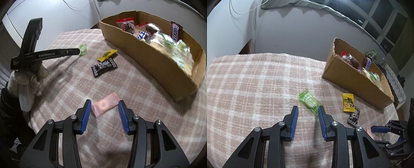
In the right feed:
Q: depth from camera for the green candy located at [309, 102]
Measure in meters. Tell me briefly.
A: Measured from the camera, the green candy located at [309, 102] is 0.136 meters away.
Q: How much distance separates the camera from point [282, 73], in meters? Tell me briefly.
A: From the lens, point [282, 73] is about 0.157 meters away.
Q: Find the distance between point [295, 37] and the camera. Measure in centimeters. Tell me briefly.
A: In camera coordinates, point [295, 37] has a depth of 52.6 centimeters.
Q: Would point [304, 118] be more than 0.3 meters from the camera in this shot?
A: No
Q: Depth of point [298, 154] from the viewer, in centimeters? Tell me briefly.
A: Measured from the camera, point [298, 154] is 8.3 centimeters away.
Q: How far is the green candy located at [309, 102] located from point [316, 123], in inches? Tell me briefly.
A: distance from the green candy located at [309, 102] to point [316, 123] is roughly 1.5 inches
